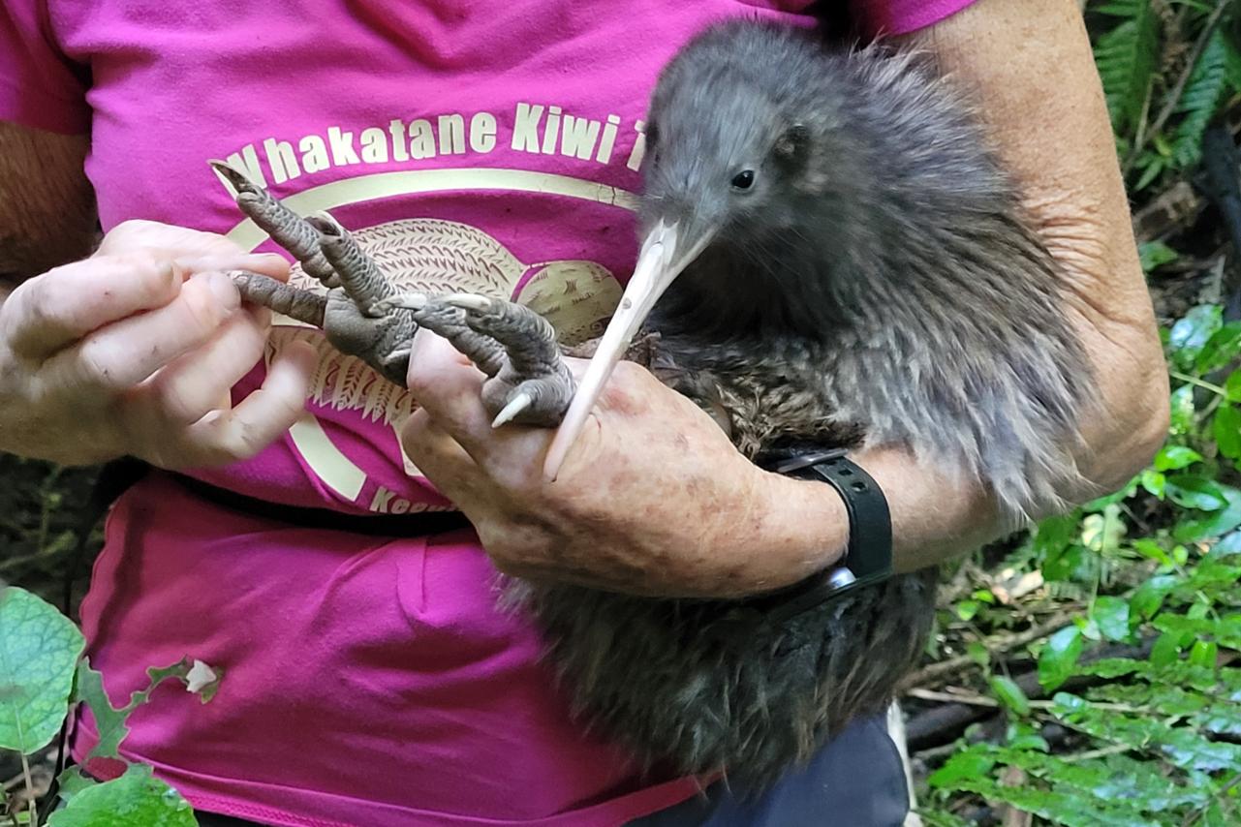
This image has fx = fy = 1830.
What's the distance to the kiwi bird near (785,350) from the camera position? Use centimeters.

74.7 cm

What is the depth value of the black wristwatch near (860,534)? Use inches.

26.2 in

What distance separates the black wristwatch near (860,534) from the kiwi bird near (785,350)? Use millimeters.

109 mm

